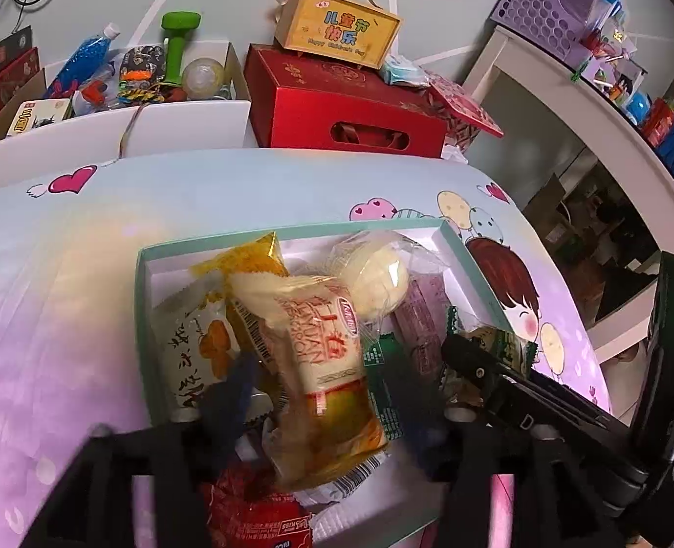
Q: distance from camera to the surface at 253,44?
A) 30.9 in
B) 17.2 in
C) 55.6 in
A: B
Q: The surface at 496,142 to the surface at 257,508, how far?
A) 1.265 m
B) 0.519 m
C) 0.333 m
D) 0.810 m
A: A
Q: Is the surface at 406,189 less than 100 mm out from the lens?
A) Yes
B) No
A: B
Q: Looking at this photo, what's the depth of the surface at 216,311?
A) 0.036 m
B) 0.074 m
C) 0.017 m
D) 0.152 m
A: D
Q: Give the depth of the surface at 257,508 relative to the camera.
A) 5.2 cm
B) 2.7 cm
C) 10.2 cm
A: C
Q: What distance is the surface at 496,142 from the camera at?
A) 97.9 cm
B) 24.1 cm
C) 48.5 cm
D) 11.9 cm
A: A
